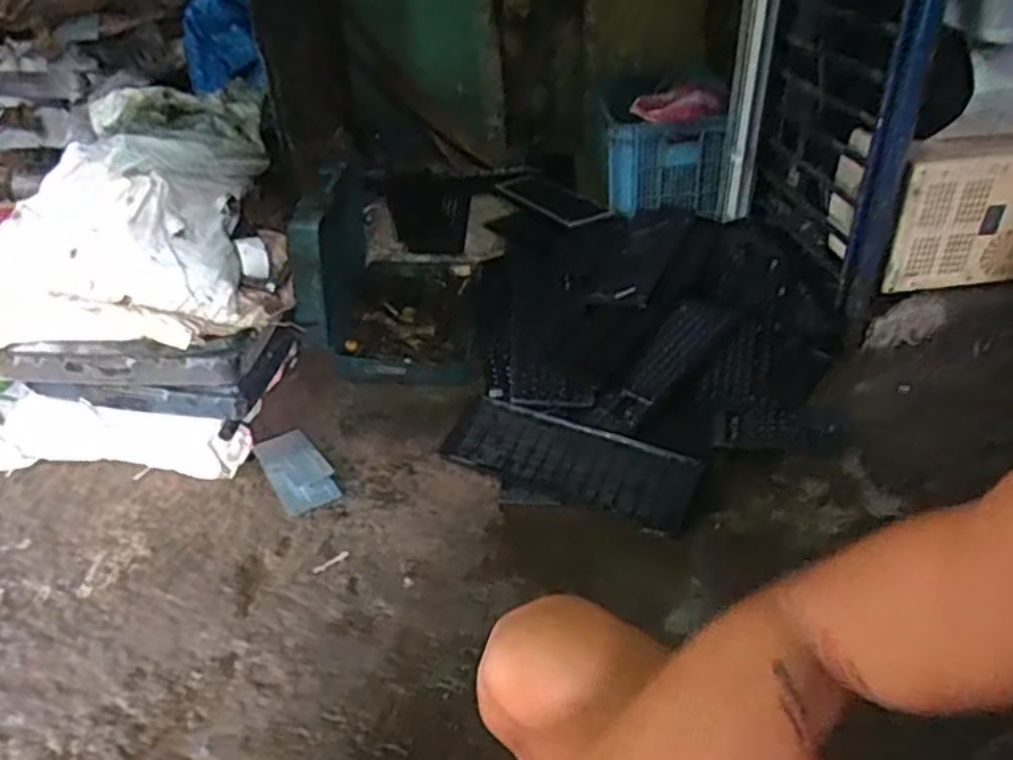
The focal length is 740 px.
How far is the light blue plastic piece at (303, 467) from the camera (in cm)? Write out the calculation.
Edge pixels: (280, 435), (317, 508)
Real size ≈ 14.9 cm
Size in pixels = sqrt((317 - 280)^2 + (508 - 435)^2) = 82 px
Depth = focal length * real size / size in pixels = 740 * 14.9 / 82 = 134.5 cm
